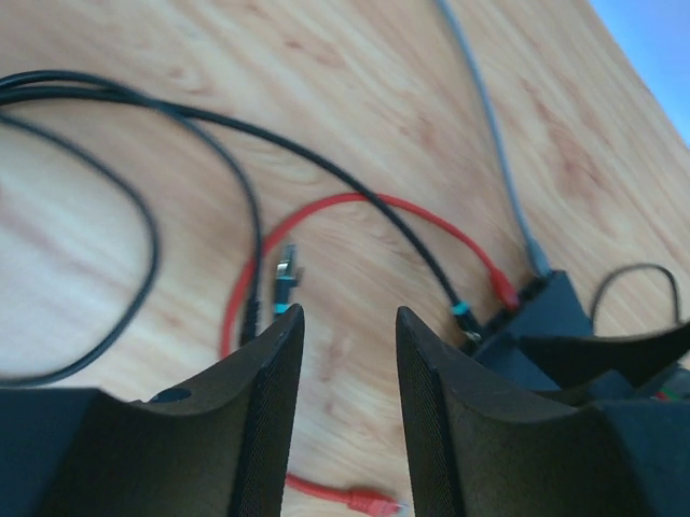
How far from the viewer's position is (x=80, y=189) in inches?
8.73

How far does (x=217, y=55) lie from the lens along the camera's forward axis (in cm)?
25.3

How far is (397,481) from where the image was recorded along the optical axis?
30.1 centimetres

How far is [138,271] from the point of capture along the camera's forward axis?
0.233 m

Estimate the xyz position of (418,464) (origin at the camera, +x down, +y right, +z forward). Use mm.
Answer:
(48, 16, 99)

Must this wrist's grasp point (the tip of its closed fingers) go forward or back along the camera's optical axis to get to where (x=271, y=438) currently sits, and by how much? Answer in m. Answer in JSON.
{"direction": "back", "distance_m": 0.059}

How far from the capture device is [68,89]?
0.711 feet

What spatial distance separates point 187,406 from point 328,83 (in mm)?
263

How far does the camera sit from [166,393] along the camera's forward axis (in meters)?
0.074

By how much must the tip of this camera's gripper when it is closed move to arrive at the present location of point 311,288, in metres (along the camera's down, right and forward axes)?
(-0.003, -0.026, 0.127)

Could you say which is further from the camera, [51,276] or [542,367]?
[542,367]

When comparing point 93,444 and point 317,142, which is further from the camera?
point 317,142

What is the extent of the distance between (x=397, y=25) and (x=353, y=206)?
5.58 inches

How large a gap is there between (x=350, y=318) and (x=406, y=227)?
75 millimetres

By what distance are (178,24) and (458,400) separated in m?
0.265

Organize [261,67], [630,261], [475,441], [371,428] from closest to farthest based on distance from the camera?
[475,441]
[261,67]
[371,428]
[630,261]

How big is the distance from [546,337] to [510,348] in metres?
0.029

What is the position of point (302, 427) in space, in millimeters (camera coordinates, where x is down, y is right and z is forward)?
(107, -32, 271)

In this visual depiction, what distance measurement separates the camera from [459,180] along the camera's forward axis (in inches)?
12.99

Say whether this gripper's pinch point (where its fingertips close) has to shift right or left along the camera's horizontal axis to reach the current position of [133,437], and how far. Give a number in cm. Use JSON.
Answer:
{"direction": "left", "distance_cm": 2.0}

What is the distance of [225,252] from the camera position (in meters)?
0.253

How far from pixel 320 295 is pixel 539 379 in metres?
0.189

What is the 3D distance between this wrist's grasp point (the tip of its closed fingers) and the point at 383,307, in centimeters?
15.2

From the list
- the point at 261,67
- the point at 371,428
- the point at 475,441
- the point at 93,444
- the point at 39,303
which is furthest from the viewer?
the point at 371,428

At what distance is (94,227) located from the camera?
224 millimetres

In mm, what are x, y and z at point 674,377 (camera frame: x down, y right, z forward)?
(51, 142, 183)
